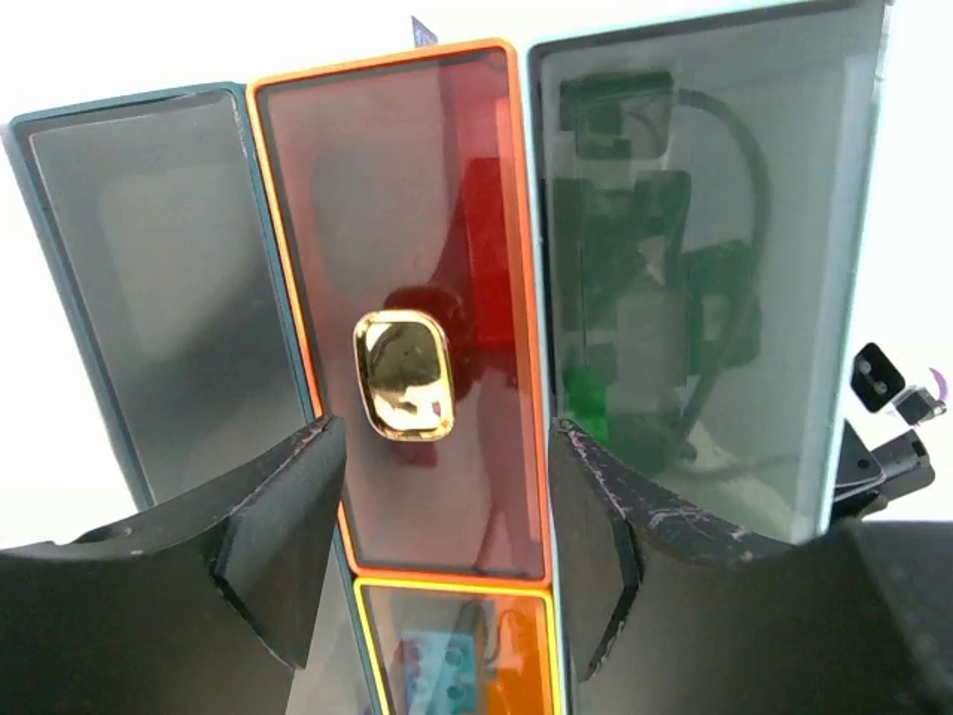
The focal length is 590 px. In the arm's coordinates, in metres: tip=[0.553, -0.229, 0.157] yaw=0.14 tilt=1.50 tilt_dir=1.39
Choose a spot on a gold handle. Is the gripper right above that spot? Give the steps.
Gold handle: pixel (399, 377)
Where the gripper would land: (22, 450)
Gap right in the image ≈ 0.006 m
Gap up in the image ≈ 0.017 m
Image right, in the arm's axes = (cos(yaw), sin(yaw)) = (cos(0.14), sin(0.14)) = (0.990, 0.140)
Image up, in the arm's axes = (-sin(yaw), cos(yaw)) = (-0.140, 0.990)
Move = gap right * image right + gap up * image up = 0.006 * (0.990, 0.140) + 0.017 * (-0.140, 0.990) = (0.004, 0.018) m
Goal = tip + move = (0.553, -0.229) + (0.004, 0.018) = (0.557, -0.211) m
Length of the move = sqrt(0.004^2 + 0.018^2) = 0.018 m
Lined up (within 0.02 m)? 0.018 < 0.02, so yes
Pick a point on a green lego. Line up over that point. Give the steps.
Green lego: pixel (588, 404)
Where the gripper would land: (22, 450)
Gap right in the image ≈ 0.025 m
Gap up in the image ≈ 0.012 m
Image right, in the arm's axes = (cos(yaw), sin(yaw)) = (cos(0.14), sin(0.14)) = (0.990, 0.140)
Image up, in the arm's axes = (-sin(yaw), cos(yaw)) = (-0.140, 0.990)
Move = gap right * image right + gap up * image up = 0.025 * (0.990, 0.140) + 0.012 * (-0.140, 0.990) = (0.023, 0.015) m
Goal = tip + move = (0.553, -0.229) + (0.023, 0.015) = (0.576, -0.214) m
Length of the move = sqrt(0.023^2 + 0.015^2) = 0.027 m
Lined up before the move (within 0.02 m)? 0.027 >= 0.02, so no
